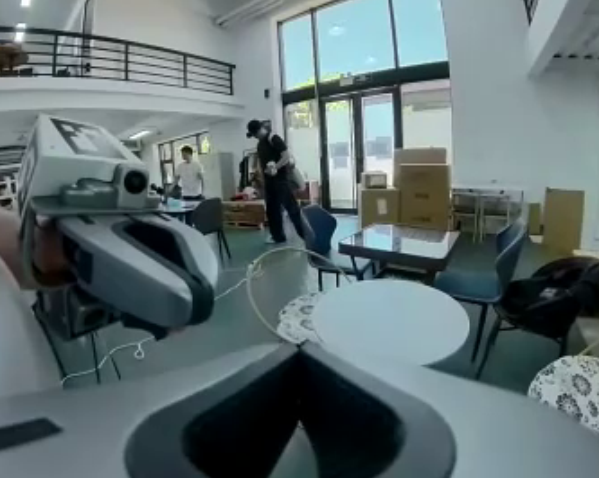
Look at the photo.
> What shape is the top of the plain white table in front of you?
The white tabletop is round.
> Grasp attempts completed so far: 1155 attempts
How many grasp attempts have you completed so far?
1155 attempts
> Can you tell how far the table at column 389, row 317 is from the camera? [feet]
2.8 ft
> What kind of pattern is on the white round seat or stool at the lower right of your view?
It has a dark floral-like pattern on a white background.
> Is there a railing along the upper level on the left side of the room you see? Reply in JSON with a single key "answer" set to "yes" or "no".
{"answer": "yes"}
